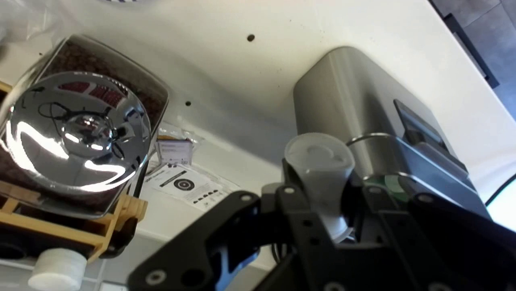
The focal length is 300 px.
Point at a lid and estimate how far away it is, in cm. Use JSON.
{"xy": [78, 126], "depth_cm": 29.4}
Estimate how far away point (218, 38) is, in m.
0.388
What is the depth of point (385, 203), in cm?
11.8
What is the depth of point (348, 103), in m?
0.329
